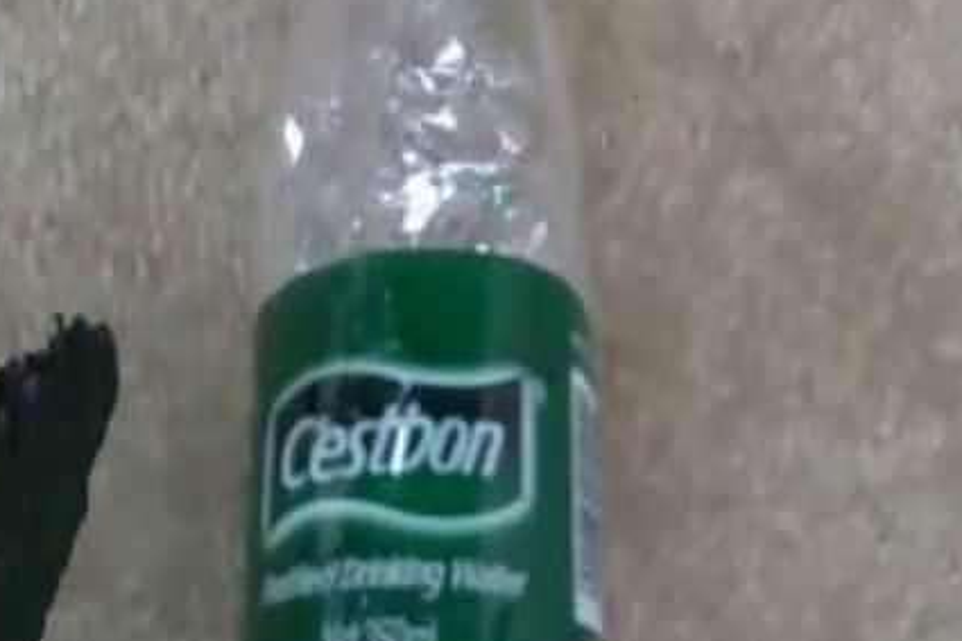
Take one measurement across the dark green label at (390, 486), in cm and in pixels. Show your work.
Real size ≈ 5.6 cm
Endpoints: (253, 486), (595, 488)
Apparent size = √((595 - 253)² + (488 - 486)²) = 342 px
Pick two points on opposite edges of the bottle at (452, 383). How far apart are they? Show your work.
Real size ≈ 5.7 cm
Endpoints: (256, 383), (591, 383)
Apparent size = 591 - 256 = 335 px
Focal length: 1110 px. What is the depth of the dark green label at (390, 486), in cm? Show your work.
Depth = focal length · real size / apparent size = 1110 · 5.6 / 342 = 18.2 cm
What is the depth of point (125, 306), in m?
0.226
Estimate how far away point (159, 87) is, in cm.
23.7
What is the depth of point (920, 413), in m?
0.270
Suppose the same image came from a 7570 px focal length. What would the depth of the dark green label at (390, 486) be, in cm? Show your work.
Depth = focal length · real size / apparent size = 7570 · 5.6 / 342 = 124.0 cm
